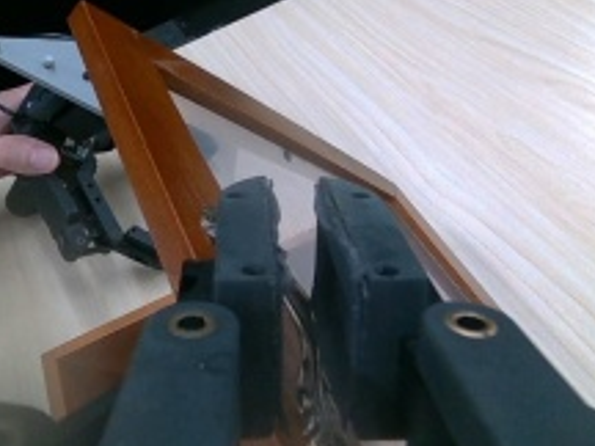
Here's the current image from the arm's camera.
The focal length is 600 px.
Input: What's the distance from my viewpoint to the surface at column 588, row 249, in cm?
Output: About 35.2 cm from the camera.
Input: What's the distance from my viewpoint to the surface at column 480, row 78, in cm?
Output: About 45.1 cm from the camera.
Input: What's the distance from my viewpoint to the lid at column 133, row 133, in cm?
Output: About 15.5 cm from the camera.
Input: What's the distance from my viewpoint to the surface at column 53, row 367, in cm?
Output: About 32.2 cm from the camera.
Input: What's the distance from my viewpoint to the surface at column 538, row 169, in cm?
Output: About 39.1 cm from the camera.
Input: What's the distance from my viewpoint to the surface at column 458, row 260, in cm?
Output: About 34.5 cm from the camera.
